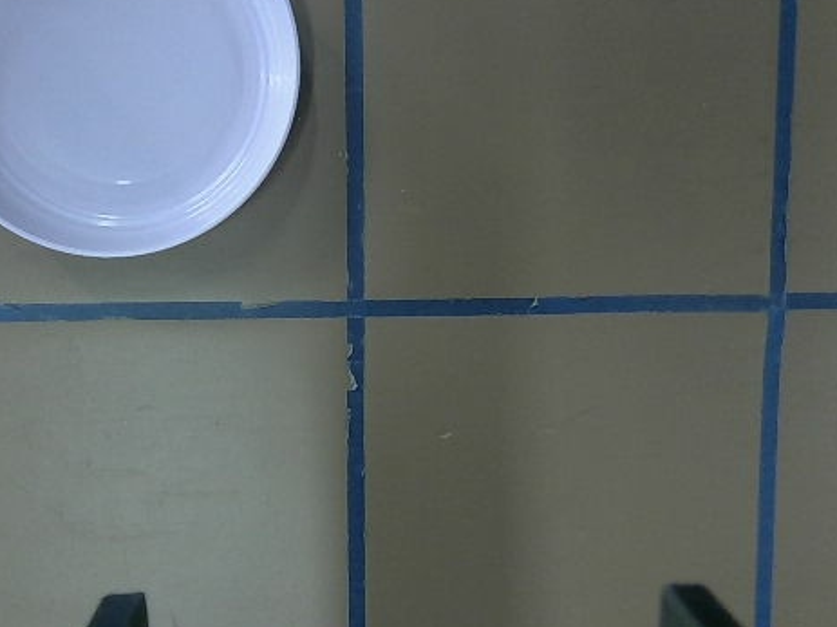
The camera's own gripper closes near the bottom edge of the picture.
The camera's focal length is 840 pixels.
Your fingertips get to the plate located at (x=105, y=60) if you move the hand 0.138m to the left, 0.161m up and 0.318m forward.
